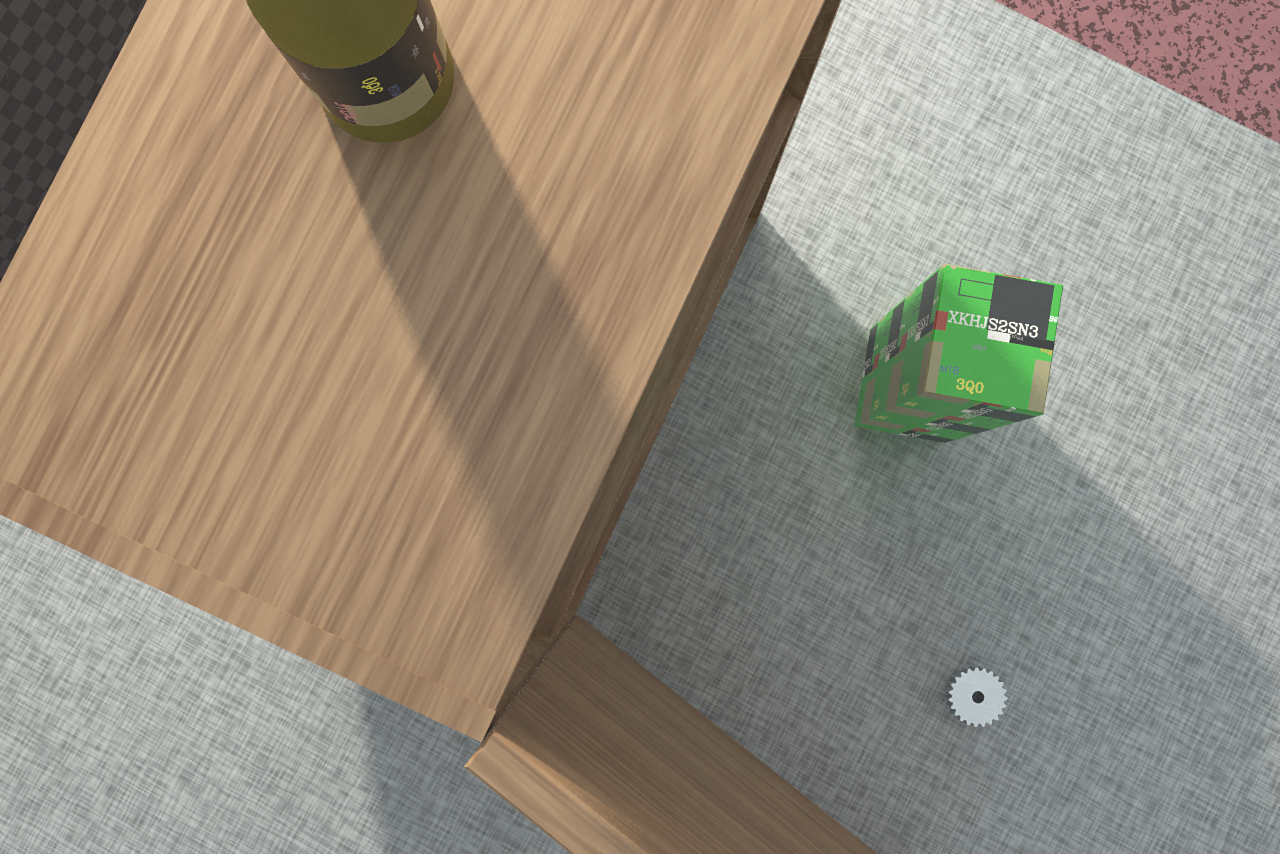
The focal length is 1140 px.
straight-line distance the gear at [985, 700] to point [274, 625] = 579 mm
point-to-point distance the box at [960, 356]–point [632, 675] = 277 mm
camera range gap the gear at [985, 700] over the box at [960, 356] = 168 mm
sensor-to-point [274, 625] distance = 340 mm
